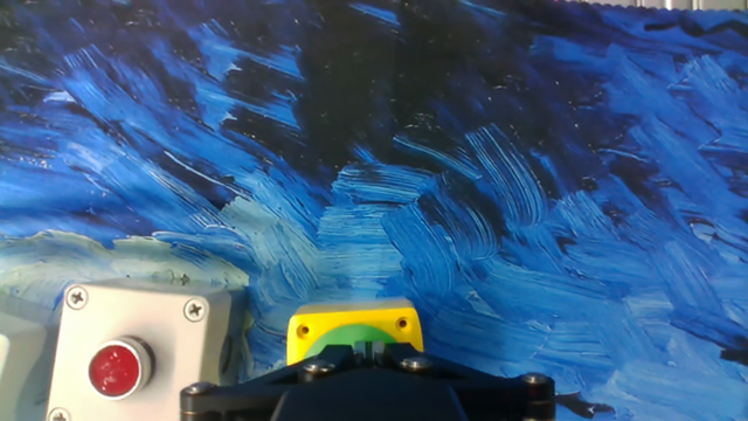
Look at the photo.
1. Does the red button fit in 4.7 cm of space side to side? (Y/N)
Y
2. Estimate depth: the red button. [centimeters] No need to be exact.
25
